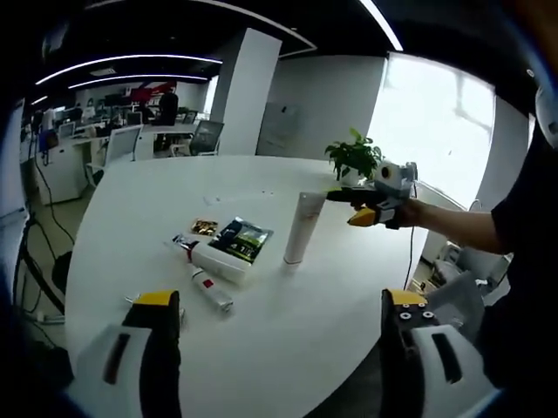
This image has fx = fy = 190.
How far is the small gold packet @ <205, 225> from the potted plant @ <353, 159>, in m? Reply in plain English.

In the real scene, the small gold packet @ <205, 225> and the potted plant @ <353, 159> are separated by 0.887 m, point to point.

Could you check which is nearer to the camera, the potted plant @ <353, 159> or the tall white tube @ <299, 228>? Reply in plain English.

Comparing the potted plant @ <353, 159> and the tall white tube @ <299, 228>, the smaller distance from the camera belongs to the tall white tube.

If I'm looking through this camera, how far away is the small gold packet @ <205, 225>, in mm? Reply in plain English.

In camera coordinates, the small gold packet @ <205, 225> has a depth of 451 mm.

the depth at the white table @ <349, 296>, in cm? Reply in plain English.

The white table @ <349, 296> lies at roughly 34.6 cm from the camera.

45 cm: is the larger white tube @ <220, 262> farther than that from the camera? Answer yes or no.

No

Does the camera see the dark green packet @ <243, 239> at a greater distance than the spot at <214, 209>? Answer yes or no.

No

